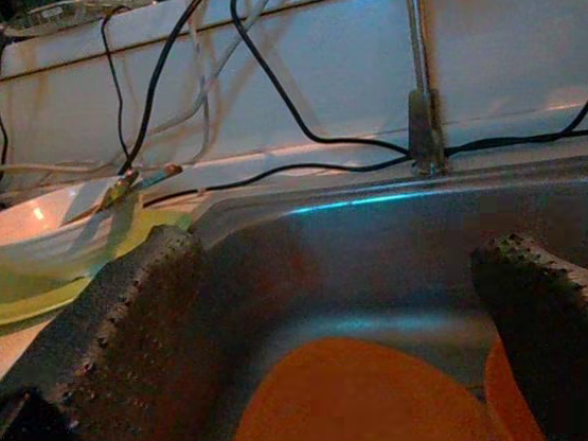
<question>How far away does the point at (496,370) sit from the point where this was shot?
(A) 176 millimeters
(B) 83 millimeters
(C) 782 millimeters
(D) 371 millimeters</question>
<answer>(D) 371 millimeters</answer>
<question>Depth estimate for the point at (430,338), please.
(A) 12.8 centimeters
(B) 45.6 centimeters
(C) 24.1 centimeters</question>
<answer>(B) 45.6 centimeters</answer>
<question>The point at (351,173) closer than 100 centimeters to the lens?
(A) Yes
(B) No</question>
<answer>(A) Yes</answer>
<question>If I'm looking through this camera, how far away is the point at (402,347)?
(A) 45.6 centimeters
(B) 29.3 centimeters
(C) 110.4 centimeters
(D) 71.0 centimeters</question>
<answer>(A) 45.6 centimeters</answer>
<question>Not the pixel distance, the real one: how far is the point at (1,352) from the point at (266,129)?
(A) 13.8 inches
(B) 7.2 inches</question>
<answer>(A) 13.8 inches</answer>
